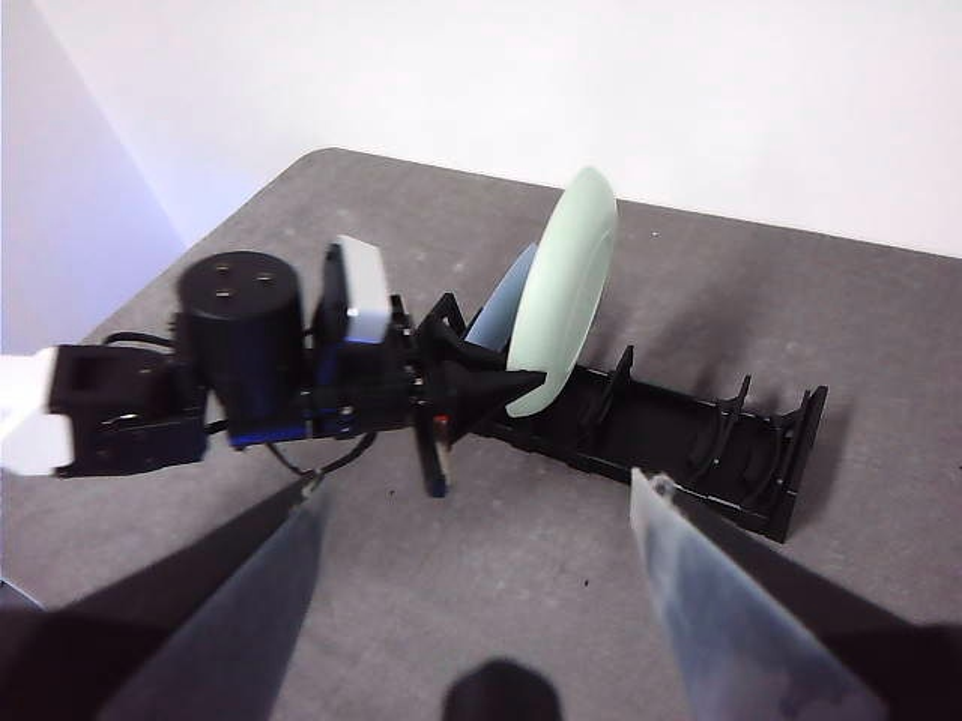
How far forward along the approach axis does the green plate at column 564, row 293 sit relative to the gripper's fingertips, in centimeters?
34
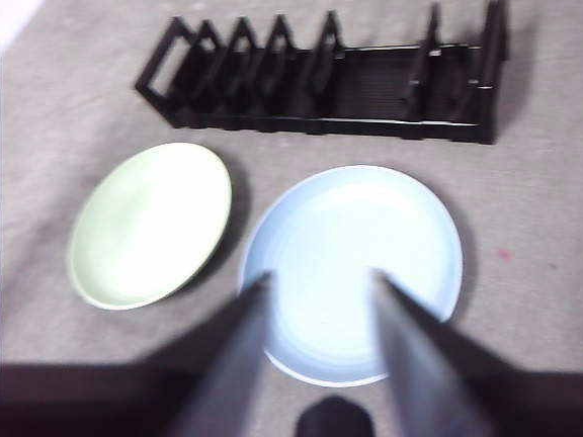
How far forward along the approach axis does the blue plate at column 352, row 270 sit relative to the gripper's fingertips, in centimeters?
25
